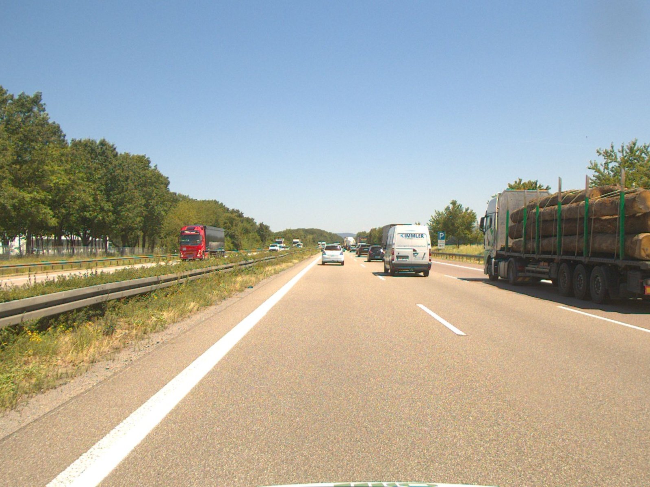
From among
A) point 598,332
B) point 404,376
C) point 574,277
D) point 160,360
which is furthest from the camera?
point 574,277

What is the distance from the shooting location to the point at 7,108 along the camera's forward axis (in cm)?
7394

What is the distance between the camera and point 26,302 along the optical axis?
8.82 metres

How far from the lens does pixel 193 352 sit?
9306mm

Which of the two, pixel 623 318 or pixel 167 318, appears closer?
pixel 167 318

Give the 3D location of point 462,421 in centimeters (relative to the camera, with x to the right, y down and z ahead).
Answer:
(122, 151, 576)

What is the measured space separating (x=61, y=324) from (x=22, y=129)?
70833 millimetres

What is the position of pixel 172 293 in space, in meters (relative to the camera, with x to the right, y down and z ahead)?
(-3.90, 1.21, 16.99)

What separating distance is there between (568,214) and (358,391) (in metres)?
15.9

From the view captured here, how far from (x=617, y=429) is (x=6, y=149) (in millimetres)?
74850

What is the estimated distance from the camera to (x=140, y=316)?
507 inches

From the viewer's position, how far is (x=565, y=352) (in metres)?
9.48

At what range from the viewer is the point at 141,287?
1425 cm

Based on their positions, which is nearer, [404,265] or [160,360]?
[160,360]

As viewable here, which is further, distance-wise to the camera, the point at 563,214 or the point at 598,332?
the point at 563,214

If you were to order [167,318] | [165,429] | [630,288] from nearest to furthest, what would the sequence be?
[165,429] < [167,318] < [630,288]

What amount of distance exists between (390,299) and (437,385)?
11625 mm

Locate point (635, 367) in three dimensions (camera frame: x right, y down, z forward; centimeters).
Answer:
(405, 154, 840)

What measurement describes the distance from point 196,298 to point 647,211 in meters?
11.4

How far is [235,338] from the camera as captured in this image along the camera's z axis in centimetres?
1114

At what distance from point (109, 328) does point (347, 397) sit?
5518 millimetres

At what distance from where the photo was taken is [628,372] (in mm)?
8053

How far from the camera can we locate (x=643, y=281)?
16.8 meters
